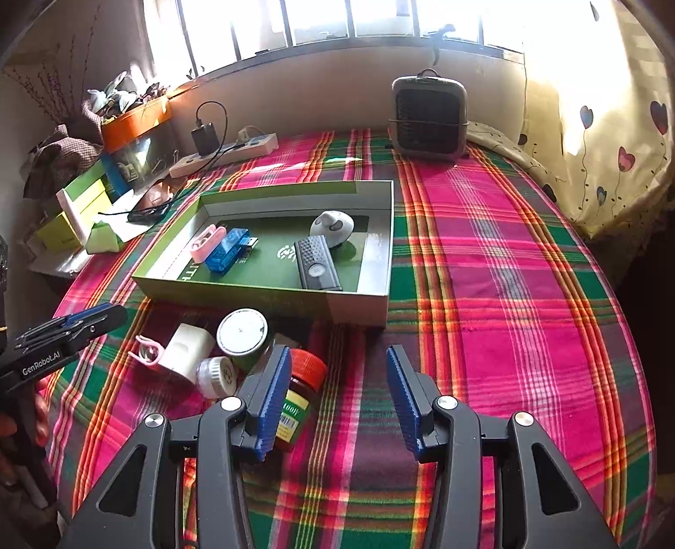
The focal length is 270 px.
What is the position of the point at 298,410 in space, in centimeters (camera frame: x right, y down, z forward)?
(-2.0, 7.0, 12.4)

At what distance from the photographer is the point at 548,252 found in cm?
21.1

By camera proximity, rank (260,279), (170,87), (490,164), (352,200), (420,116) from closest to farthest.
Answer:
1. (260,279)
2. (352,200)
3. (420,116)
4. (490,164)
5. (170,87)

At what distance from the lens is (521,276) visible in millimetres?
196

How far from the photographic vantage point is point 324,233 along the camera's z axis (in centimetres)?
23.5

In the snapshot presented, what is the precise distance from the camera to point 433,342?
16.9cm

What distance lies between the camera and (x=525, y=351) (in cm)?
14.9

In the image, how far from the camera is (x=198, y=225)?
1.006ft

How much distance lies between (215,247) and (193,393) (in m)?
0.145

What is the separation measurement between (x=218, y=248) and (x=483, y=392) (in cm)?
25.7

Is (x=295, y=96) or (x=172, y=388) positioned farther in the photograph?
(x=295, y=96)

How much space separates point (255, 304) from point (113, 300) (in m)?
0.226

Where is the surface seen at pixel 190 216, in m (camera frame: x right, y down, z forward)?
(-0.182, -0.073, 0.291)

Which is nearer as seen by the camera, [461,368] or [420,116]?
[461,368]

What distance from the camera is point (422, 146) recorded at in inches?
14.10

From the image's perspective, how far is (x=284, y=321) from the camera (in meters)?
0.196

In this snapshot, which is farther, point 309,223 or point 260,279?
point 309,223

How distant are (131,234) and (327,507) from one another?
41.6cm

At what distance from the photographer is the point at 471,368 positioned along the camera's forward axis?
15.0 cm

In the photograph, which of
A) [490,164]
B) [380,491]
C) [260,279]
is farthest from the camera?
[490,164]

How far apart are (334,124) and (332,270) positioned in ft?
1.619

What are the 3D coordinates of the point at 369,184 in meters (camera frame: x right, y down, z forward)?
(0.032, -0.091, 0.259)

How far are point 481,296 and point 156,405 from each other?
26.9cm
